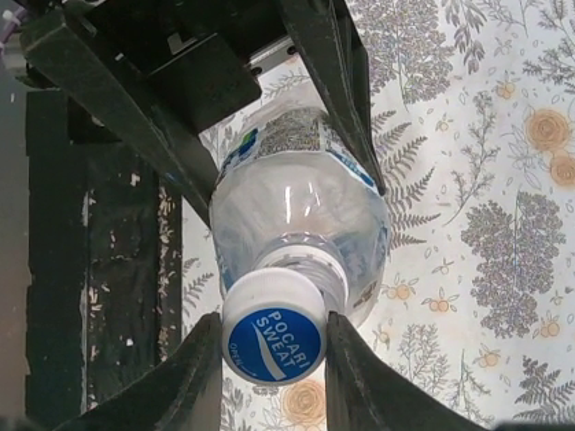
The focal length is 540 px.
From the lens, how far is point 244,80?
25.7 centimetres

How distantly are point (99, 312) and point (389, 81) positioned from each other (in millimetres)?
340

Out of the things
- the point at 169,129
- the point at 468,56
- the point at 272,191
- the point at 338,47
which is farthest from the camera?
the point at 468,56

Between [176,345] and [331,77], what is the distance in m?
0.337

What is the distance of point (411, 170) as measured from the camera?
1.619 feet

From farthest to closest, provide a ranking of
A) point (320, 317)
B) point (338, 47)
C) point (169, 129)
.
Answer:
point (169, 129)
point (338, 47)
point (320, 317)

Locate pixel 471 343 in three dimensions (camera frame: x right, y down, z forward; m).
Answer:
(0.159, 0.111, 0.460)

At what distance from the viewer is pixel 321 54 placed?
0.207 meters

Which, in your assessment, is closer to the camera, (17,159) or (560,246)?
(560,246)

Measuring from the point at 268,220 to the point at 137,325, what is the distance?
34.5cm

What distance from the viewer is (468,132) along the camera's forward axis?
0.498 meters

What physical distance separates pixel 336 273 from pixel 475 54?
0.416m

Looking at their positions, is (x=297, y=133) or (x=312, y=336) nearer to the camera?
(x=312, y=336)

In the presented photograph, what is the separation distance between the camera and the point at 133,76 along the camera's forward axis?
226mm

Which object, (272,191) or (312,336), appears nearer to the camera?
(312,336)

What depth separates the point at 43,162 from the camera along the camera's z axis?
1.678 feet

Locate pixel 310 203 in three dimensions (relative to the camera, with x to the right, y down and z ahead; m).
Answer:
(0.008, -0.004, 0.177)

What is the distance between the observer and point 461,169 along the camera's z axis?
492mm

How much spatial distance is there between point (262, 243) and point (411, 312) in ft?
1.063

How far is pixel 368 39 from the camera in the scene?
1.712ft

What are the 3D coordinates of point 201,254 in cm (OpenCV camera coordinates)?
(-7.8, 3.6, 48.6)

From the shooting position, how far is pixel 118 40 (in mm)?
231

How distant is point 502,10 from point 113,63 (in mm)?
432
